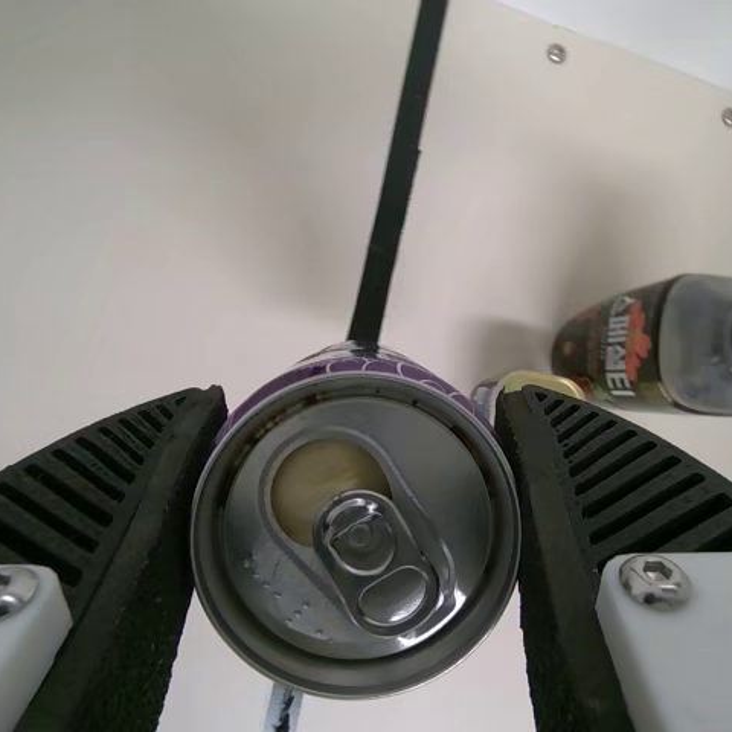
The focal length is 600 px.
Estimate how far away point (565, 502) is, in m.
0.086
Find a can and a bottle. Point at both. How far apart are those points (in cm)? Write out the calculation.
Can: at (356, 522), depth ≈ 9.4 cm
Bottle: at (705, 343), depth ≈ 26.0 cm
Offset in the image plane ≈ 14.2 cm
Depth offset = 26.0 − 9.4 = 16.6 cm
Straight-line distance = √(offset in the image plane² + depth offset²) = √(14.2² + 16.6²) = 21.8 cm
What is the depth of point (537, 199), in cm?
39.2
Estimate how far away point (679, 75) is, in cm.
42.1
